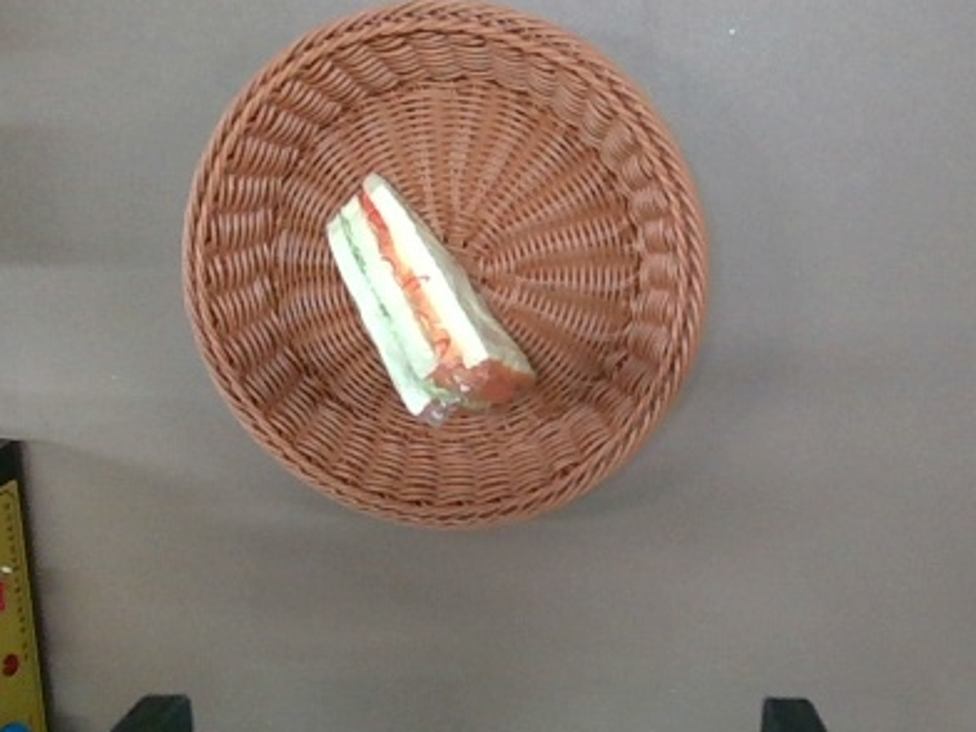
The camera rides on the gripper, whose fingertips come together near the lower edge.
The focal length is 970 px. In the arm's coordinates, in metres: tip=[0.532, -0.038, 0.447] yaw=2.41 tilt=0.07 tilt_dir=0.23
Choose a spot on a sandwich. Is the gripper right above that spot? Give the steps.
Sandwich: at (427, 305)
Spot straight below the gripper: (562, 329)
Gap right in the picture: about -0.067 m
Gap up in the picture: about 0.026 m
Picture right, in the arm's axes = (cos(yaw), sin(yaw)) = (cos(2.41), sin(2.41)) = (-0.744, 0.668)
Picture up, in the arm's axes = (-sin(yaw), cos(yaw)) = (-0.668, -0.744)
Move = gap right * picture right + gap up * picture up = -0.067 * (-0.744, 0.668) + 0.026 * (-0.668, -0.744) = (0.032, -0.064) m
Goal = tip + move = (0.532, -0.038) + (0.032, -0.064) = (0.564, -0.102) m
Length of the move = sqrt(0.032^2 + (-0.064)^2) = 0.072 m
Lined up (within 0.02 m)? 0.072 >= 0.02, so no
